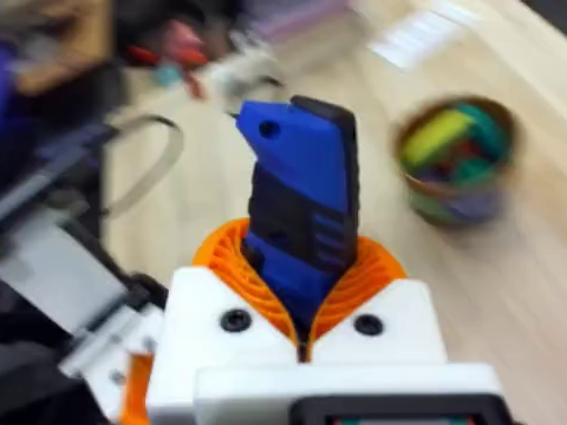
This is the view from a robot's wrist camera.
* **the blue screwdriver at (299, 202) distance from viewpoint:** 17 centimeters
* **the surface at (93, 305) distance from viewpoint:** 38 centimeters
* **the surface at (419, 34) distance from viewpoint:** 74 centimeters
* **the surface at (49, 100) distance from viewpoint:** 132 centimeters
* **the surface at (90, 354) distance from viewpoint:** 36 centimeters
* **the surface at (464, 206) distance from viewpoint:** 48 centimeters
